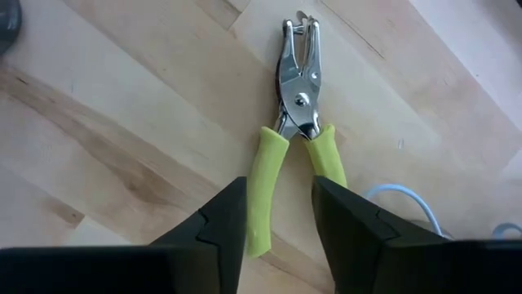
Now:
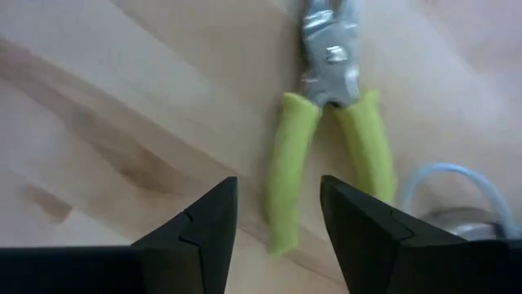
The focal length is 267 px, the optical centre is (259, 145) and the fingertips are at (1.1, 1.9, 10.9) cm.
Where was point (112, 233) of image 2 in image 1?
[119, 237]
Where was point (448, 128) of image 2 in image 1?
[393, 155]
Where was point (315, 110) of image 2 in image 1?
[285, 141]
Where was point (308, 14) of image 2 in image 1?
[282, 65]
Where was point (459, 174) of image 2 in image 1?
[403, 193]
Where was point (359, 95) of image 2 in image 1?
[321, 129]
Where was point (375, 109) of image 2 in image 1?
[333, 140]
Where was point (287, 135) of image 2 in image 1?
[264, 159]
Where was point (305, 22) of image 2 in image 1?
[280, 71]
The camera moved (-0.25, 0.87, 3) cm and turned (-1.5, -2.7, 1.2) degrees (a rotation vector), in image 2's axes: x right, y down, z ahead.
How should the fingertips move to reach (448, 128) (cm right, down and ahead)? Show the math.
Match in image 1: (393, 155)
Lens distortion: small
Corrected for the turn = (393, 155) rotated by (1.5, 2.7, -1.2) degrees = (409, 145)
Parallax in x = 409 - 448 = -39 px
Pixels from centre = 409 - 259 = 150 px
Depth = (focal length * move right - pixels from centre * move ahead) / parallax = (267 * (-0.25) - 150 * 3) / (-39) = (-66.75 - 450) / (-39) = -516.75 / (-39) = 13.2 cm
Right of the camera = (x - centre x) * depth / focal length = (448 - 259) * 13.2 / 267 = 9.3 cm
Down from the camera = (y - centre y) * depth / focal length = (128 - 145) * 13.2 / 267 = -0.8 cm
Offset = (right, down, depth) - fingertips = (9.3, -0.8, 13.2) - (1.1, 1.9, 10.9) = (8.2, -2.7, 2.3) cm
Would closing now pinch that exact spot? no
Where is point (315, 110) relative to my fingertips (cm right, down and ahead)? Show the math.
Match in image 1: (285, 141)
Lens distortion: small
Corrected for the turn = (285, 141) rotated by (1.5, 2.7, -1.2) degrees = (298, 133)
Parallax in y = 133 - 110 = 23 px
Pixels from centre = 133 - 145 = -12 px
Depth = (focal length * move down - pixels from centre * move ahead) / parallax = (267 * 0.87 - (-12) * 3) / 23 = (232.29 - (-36)) / 23 = 268.29 / 23 = 11.7 cm
Right of the camera = (x - centre x) * depth / focal length = (315 - 259) * 11.7 / 267 = 2.5 cm
Down from the camera = (y - centre y) * depth / focal length = (110 - 145) * 11.7 / 267 = -1.5 cm
Offset = (right, down, depth) - fingertips = (2.5, -1.5, 11.7) - (1.1, 1.9, 10.9) = (1.4, -3.4, 0.8) cm
Would closing now pinch that exact spot? no
